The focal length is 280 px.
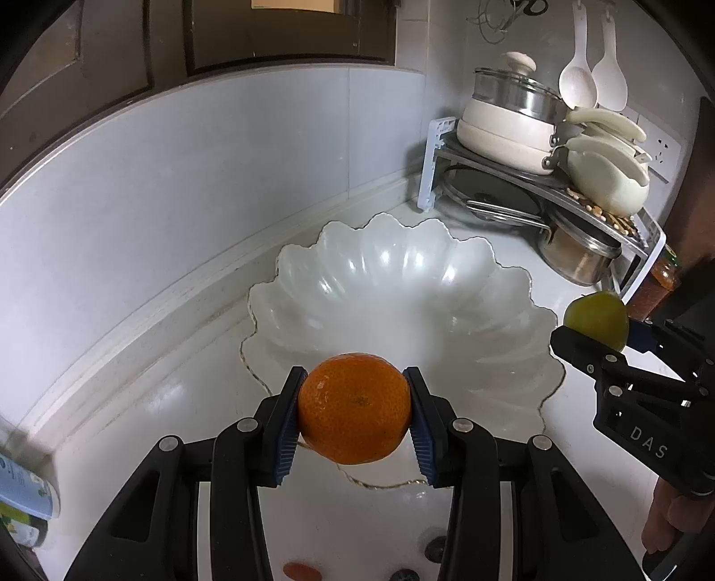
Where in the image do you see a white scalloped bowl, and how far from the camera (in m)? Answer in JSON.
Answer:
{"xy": [402, 286], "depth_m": 0.314}

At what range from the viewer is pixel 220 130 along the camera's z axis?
19.7 cm

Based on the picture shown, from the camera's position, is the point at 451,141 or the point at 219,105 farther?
the point at 451,141

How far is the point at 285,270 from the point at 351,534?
0.243m

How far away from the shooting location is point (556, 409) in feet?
0.715

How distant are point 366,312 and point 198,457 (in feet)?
0.793

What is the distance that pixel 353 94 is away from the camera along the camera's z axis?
0.908ft

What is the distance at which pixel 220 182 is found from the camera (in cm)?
23.0

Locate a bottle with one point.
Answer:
(23, 487)

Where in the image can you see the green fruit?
(597,318)

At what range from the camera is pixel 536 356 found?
0.210 m

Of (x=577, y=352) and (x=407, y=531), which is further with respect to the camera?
(x=407, y=531)

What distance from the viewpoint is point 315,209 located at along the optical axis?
35.1 cm

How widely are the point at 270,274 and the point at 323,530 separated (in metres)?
0.286

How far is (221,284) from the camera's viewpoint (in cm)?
28.5

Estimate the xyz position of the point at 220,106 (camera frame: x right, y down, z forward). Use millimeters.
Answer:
(-122, -179, 180)

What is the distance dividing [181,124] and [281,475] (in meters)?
0.259

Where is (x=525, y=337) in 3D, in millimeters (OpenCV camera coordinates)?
(170, 34, 236)

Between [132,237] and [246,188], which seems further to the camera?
[246,188]

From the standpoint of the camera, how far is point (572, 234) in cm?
30.0
